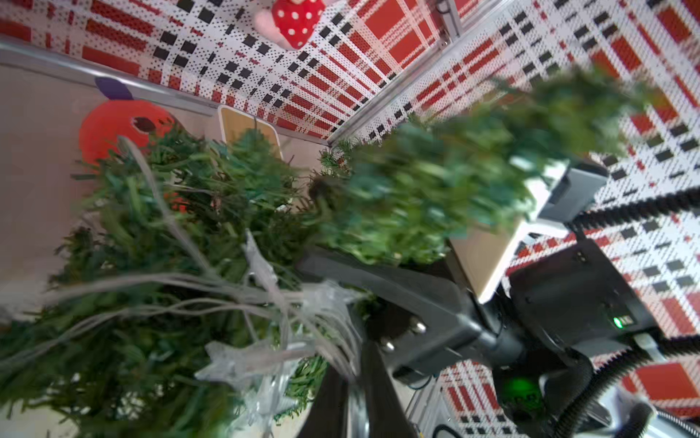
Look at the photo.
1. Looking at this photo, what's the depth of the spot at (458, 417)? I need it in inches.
28.7 in
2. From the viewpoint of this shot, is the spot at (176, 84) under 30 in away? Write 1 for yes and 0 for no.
1
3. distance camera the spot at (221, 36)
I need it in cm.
43.8 cm
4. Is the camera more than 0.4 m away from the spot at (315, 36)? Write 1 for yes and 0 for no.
1
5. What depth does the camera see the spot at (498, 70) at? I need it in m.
0.611 m
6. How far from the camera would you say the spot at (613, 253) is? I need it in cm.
52.3 cm
